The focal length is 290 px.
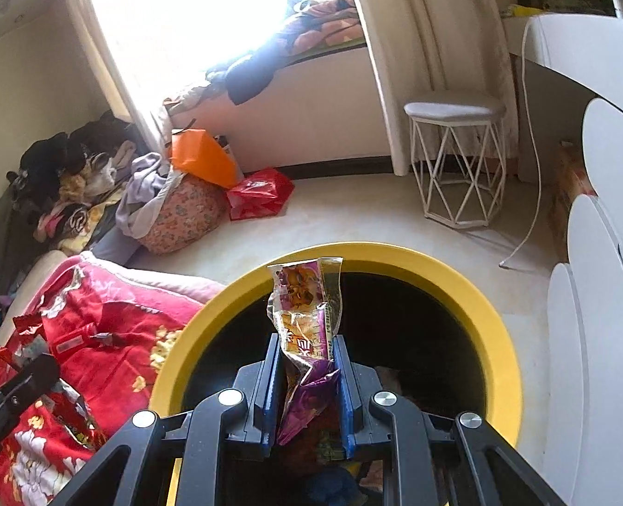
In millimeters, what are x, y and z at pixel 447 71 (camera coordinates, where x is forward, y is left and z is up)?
(843, -522, 711)

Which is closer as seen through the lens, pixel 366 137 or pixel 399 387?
pixel 399 387

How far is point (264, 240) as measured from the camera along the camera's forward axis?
129.7 cm

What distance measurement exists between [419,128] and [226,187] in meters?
1.091

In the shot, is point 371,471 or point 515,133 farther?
point 515,133

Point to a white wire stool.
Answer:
[457, 159]

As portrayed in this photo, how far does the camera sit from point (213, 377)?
0.235 meters

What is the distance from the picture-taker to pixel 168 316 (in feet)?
0.964

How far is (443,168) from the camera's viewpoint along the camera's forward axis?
117.0 cm

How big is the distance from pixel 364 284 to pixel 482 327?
0.117 meters

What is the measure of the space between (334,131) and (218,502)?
1466mm

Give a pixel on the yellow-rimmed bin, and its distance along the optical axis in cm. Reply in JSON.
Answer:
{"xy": [489, 326], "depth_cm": 15.5}

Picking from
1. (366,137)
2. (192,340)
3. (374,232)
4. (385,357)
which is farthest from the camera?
(366,137)

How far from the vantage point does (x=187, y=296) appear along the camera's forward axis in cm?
33.5

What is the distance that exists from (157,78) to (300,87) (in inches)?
44.16

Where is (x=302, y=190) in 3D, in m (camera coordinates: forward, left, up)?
(1.532, 0.046, 0.340)

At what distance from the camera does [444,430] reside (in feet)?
0.228

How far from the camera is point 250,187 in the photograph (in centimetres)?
148.8

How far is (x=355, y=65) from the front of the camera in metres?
1.041
